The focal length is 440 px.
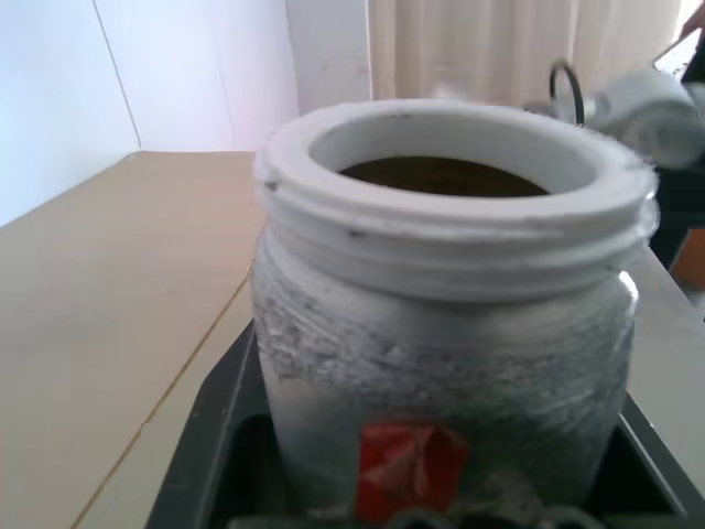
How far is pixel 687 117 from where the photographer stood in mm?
306

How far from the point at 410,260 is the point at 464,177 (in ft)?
0.070

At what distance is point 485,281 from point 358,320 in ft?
0.055

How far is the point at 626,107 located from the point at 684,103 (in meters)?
0.036

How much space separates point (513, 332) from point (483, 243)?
0.014 metres

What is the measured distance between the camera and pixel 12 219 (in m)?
0.624

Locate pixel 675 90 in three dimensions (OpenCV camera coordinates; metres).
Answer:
(0.232, -0.127, 0.308)

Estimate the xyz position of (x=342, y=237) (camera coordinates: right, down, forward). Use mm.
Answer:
(-1, -4, 54)

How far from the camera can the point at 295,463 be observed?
6.1 centimetres

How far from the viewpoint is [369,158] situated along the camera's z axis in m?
0.063

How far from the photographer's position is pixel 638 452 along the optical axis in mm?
61

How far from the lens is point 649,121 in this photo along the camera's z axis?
12.35 inches

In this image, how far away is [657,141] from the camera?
31.7cm

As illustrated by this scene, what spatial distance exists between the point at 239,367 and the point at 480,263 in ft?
0.131

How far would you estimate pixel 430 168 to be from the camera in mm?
66

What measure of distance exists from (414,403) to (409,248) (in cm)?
2.1

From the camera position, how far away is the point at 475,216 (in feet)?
0.165

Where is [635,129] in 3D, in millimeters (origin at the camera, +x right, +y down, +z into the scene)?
(210, -103, 319)
